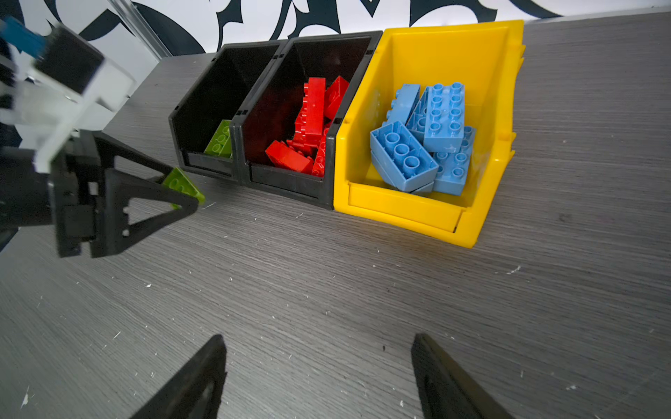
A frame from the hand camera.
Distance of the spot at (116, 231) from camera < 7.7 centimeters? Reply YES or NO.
NO
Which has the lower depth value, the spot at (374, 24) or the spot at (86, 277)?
the spot at (86, 277)
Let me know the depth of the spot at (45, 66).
approx. 14.6 centimeters
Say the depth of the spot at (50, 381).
approx. 27.8 centimeters
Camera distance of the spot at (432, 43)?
approx. 22.5 centimeters
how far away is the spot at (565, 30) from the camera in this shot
approx. 28.3 centimeters
